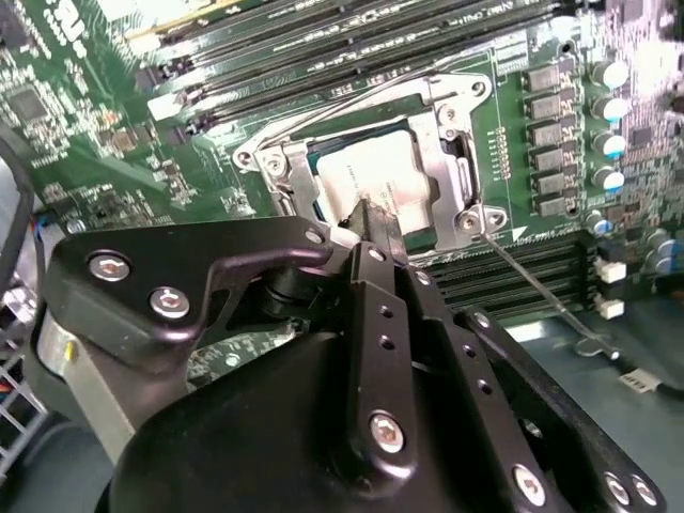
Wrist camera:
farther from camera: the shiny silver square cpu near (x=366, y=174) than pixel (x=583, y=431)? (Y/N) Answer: Y
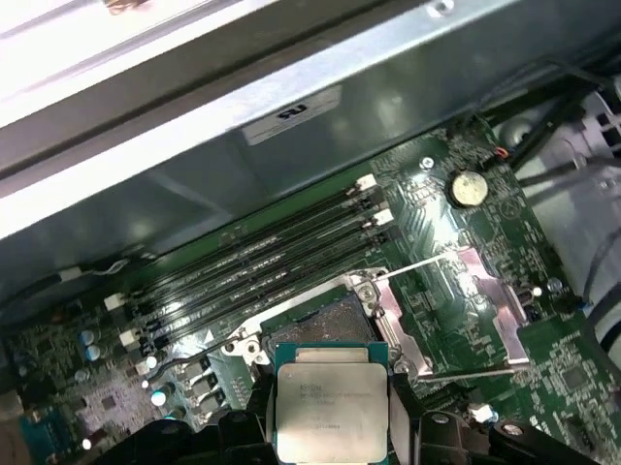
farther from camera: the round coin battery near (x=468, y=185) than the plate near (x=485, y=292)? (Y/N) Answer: Y
